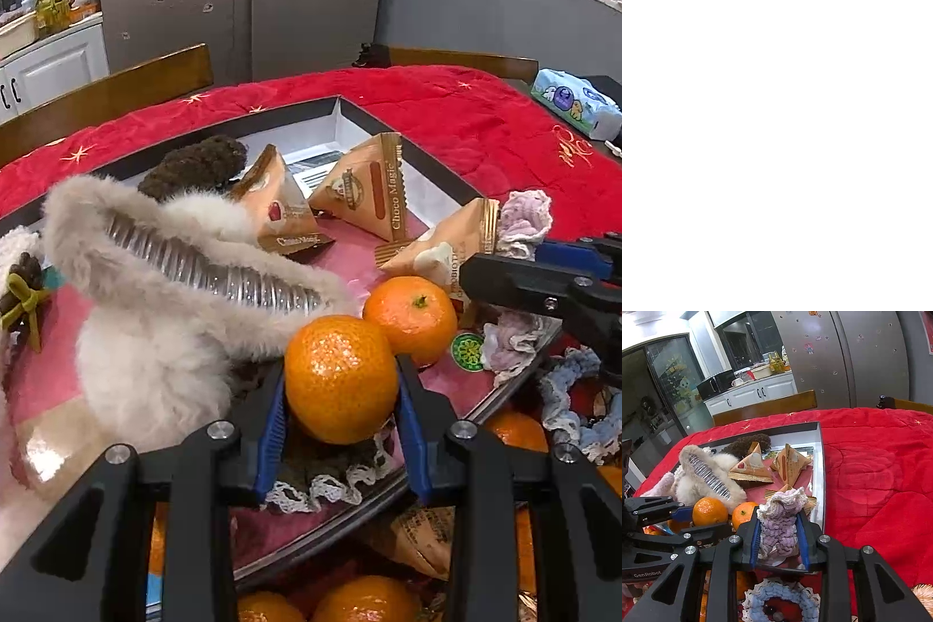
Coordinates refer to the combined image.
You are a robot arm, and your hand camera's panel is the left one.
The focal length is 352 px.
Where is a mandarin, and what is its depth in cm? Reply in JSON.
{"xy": [341, 378], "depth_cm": 9.1}
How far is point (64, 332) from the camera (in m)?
0.13
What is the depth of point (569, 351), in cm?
14.8
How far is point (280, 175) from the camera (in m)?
0.15
